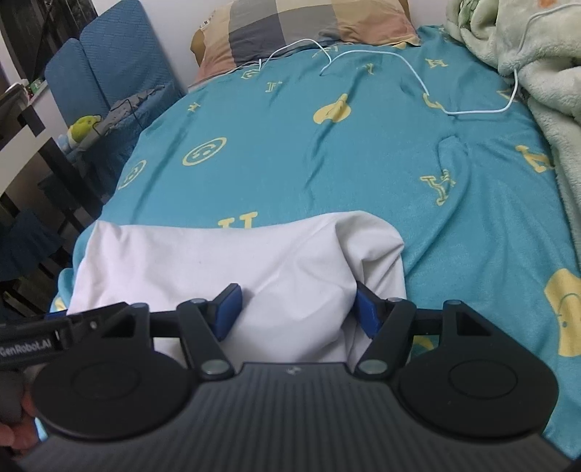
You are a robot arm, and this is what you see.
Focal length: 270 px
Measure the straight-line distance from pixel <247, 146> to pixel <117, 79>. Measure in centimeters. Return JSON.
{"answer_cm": 111.5}

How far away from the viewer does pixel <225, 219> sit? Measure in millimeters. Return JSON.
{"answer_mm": 260}

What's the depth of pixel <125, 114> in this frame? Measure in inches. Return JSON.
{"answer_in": 29.6}

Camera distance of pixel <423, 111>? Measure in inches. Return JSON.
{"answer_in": 12.6}

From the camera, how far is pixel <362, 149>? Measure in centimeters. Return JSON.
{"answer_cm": 28.0}

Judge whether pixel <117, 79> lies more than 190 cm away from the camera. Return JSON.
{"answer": false}

